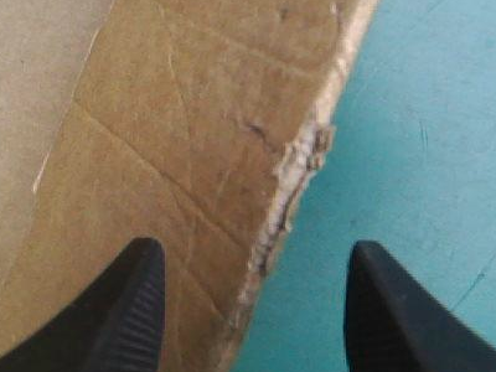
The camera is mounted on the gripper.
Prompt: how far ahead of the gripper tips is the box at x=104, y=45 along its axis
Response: around 10.3cm

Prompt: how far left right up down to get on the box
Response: left by 5.1cm, up by 2.4cm

